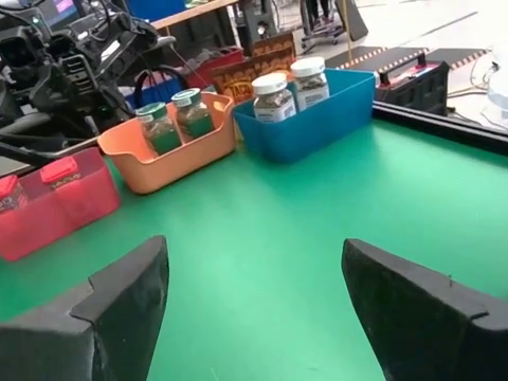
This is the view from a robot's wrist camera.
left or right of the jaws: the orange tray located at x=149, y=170 Left
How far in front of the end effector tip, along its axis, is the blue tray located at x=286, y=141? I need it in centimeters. About 34.6 cm
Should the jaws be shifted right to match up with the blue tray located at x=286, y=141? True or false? True
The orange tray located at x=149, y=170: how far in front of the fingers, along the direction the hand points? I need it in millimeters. About 367 mm
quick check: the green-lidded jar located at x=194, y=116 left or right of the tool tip Left
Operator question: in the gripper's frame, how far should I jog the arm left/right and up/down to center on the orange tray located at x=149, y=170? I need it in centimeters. Left: 11.7 cm, down: 8.5 cm
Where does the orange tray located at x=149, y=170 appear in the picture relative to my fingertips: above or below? Above
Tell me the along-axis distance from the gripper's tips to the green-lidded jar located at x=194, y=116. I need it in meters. About 0.409 m
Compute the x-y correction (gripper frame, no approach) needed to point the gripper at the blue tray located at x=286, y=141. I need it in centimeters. Right: 6.8 cm, down: 3.8 cm
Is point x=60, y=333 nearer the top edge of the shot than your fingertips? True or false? False
